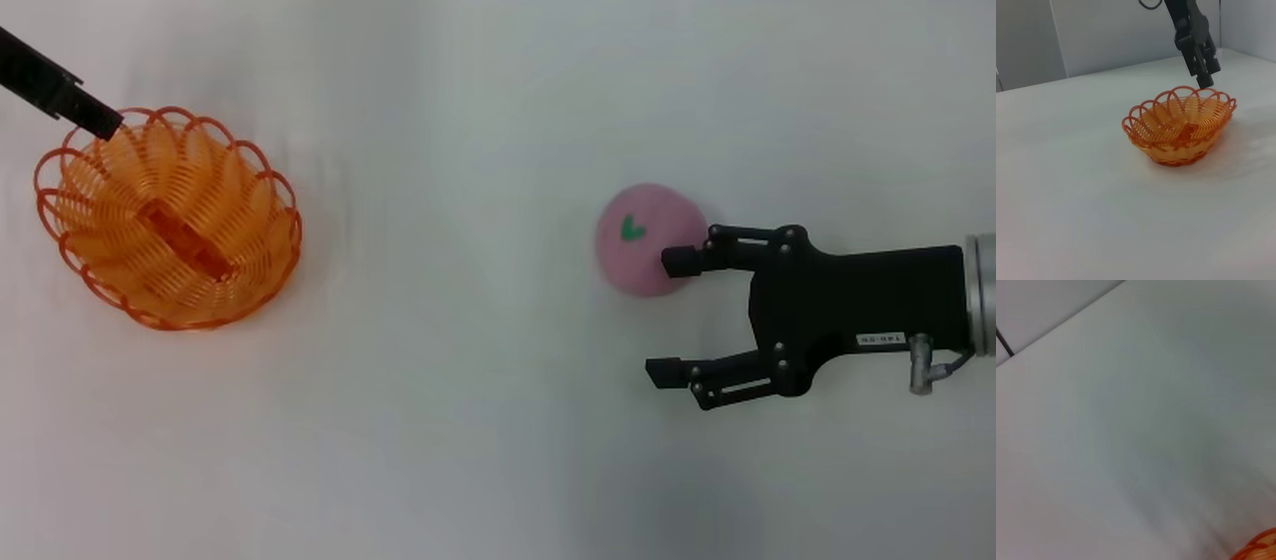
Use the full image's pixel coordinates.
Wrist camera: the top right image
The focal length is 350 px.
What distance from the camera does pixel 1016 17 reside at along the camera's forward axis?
0.975 metres

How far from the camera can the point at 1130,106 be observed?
1.974ft

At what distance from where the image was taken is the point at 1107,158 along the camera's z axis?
0.448m

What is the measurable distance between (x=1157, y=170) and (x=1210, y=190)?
7.3 centimetres

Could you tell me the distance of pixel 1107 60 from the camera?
0.825m

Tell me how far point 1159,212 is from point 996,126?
377 mm

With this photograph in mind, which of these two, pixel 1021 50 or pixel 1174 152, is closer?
pixel 1174 152

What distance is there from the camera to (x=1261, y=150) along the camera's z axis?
41.4 cm

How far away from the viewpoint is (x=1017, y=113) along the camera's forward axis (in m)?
0.645

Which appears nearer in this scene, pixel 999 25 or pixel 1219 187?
pixel 1219 187

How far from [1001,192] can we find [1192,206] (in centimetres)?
21.9

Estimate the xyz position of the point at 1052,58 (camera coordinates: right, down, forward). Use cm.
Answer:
(-24.5, -24.0, 104.5)

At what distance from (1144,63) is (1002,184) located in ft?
1.707

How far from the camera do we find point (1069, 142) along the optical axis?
0.507 m

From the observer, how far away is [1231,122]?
19.38 inches

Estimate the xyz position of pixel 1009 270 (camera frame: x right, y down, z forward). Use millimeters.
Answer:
(-104, 107, 295)

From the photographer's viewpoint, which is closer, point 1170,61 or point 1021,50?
point 1170,61
